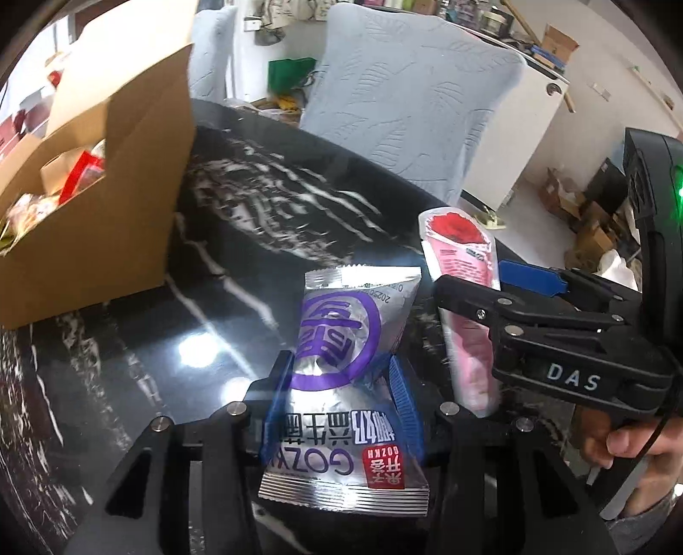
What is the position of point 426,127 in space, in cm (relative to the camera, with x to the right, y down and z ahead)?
(16.6, -29.7, 44.1)

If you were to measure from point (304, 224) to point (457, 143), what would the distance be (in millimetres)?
416

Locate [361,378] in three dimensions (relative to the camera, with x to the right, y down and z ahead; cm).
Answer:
(0.8, 3.7, 9.2)

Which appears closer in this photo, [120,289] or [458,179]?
[120,289]

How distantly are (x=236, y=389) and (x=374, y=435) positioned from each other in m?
0.081

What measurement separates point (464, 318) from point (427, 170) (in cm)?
42.3

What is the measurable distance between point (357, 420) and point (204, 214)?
0.594ft

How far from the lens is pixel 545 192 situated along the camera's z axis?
65.26 inches

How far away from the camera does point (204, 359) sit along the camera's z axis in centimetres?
12.4

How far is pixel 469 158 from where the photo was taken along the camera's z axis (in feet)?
1.449

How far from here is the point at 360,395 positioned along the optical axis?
3.34 inches

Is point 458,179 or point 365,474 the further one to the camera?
point 458,179

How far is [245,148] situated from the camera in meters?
0.239

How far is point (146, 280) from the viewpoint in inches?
5.28

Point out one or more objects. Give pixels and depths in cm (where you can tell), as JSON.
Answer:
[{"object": "open cardboard box", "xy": [97, 213]}, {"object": "purple emblem", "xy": [348, 342], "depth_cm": 9.5}, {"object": "black marble table", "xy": [238, 239], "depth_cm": 17.2}]

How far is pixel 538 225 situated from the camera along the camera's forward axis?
148.9 centimetres

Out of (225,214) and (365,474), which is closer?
(365,474)

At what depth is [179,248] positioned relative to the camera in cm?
16.2
